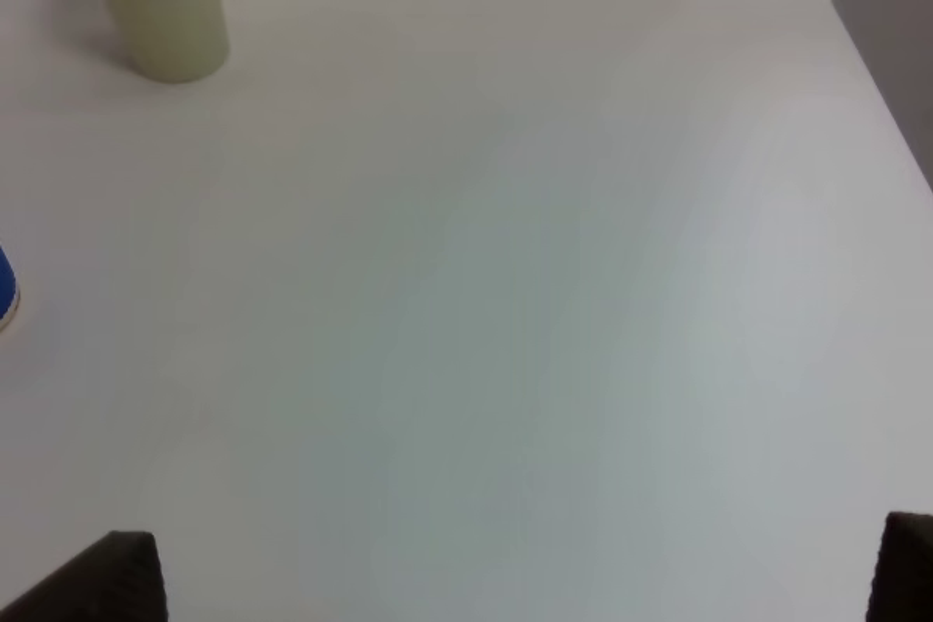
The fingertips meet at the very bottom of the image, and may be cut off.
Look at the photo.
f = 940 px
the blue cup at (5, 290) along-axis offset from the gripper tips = 28.5 cm
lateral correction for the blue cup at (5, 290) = left
